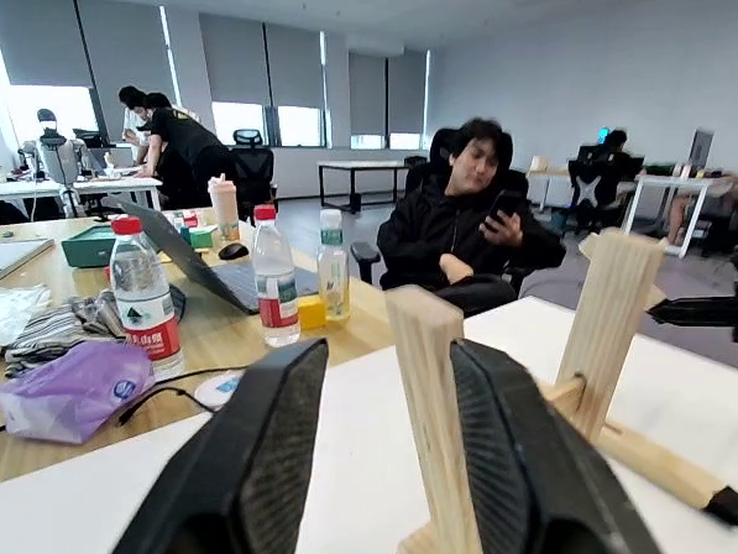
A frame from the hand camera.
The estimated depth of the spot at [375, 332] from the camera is 65.1 cm.
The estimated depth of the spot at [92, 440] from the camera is 42.6 cm.
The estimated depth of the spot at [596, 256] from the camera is 25.8 cm.
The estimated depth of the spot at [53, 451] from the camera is 41.0 cm.
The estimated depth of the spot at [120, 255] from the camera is 49.8 cm.
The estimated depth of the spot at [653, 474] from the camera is 33.4 cm.
